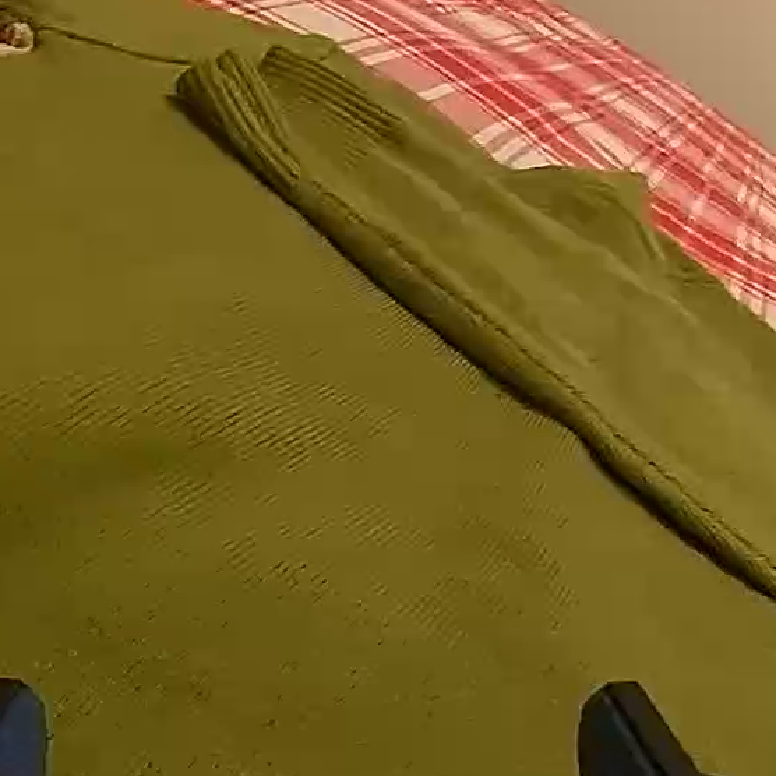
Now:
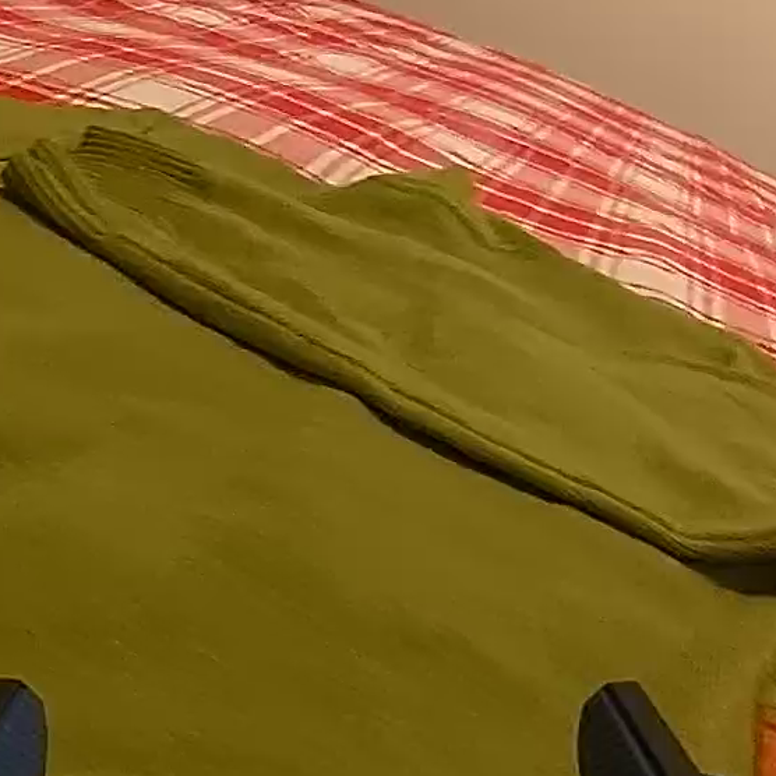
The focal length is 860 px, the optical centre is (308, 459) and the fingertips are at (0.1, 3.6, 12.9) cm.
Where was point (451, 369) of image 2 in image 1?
[656, 415]
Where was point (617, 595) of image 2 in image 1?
out of view
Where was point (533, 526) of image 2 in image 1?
[738, 615]
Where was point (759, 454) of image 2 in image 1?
out of view
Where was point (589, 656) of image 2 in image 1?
out of view
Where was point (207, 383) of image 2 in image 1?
[413, 381]
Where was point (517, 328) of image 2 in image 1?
[704, 374]
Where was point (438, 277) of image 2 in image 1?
[631, 298]
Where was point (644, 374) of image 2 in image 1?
out of view
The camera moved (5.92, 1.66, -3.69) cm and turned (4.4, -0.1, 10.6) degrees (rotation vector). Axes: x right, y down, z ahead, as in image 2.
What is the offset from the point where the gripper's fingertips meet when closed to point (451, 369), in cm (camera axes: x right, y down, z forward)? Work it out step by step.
Match in image 1: (656, 415)
Lens distortion: too large to triangulate
Estimated depth ≈ 29.2 cm
Right of the camera = (x - centre x) · depth / focal length = (451 - 308) · 29.2 / 860 = 4.9 cm
Down from the camera = (y - centre y) · depth / focal length = (369 - 459) · 29.2 / 860 = -3.1 cm
Offset = (right, down, depth) - fingertips = (4.9, -3.1, 29.2) - (0.1, 3.6, 12.9) = (4.8, -6.7, 16.3) cm
Is that point where the fingertips would close? no
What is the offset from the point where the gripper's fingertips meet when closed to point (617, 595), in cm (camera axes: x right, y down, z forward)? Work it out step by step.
Match in image 1: out of view, so can't triangulate
Estimated depth ≈ 22.2 cm
Right of the camera ≈ 8.4 cm
Down from the camera ≈ 3.7 cm
Offset = (right, down, depth) - fingertips = (8.4, 3.7, 22.2) - (0.1, 3.6, 12.9) = (8.3, 0.1, 9.3) cm
Is that point where the fingertips would close? no
